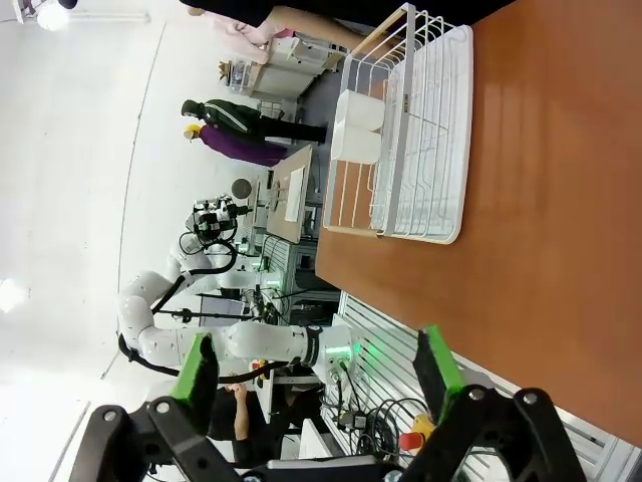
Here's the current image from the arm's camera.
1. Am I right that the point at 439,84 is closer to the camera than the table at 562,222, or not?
No
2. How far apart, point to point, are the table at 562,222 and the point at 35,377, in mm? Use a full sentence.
The direct distance between the table at 562,222 and the point at 35,377 works out to 4869 mm.
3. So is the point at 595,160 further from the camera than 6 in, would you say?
Yes
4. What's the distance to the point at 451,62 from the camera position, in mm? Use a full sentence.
The camera is separated from the point at 451,62 by 627 mm.
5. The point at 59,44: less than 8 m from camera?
Yes
